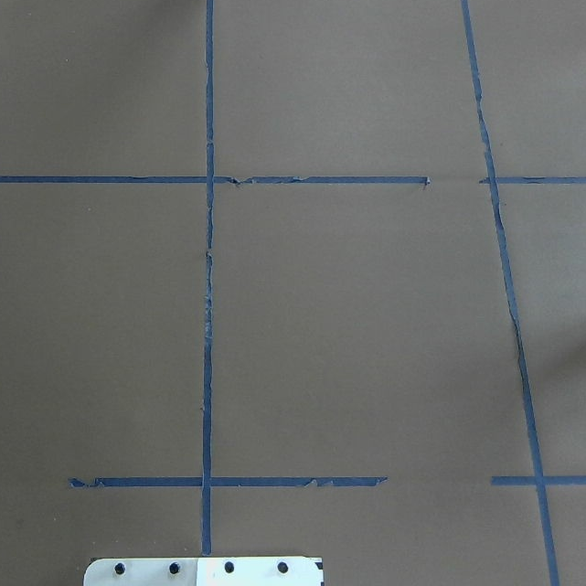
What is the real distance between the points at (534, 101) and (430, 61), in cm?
16.2
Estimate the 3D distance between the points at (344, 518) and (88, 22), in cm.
79.2
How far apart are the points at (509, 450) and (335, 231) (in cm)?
34.4
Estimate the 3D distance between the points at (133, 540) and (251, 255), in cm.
37.7
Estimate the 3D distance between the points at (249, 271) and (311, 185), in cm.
15.6
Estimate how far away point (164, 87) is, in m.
0.948
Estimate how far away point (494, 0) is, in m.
1.016
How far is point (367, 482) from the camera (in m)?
0.759
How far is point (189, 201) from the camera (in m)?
0.887
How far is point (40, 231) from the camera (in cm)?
86.6
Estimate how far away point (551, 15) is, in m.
1.002
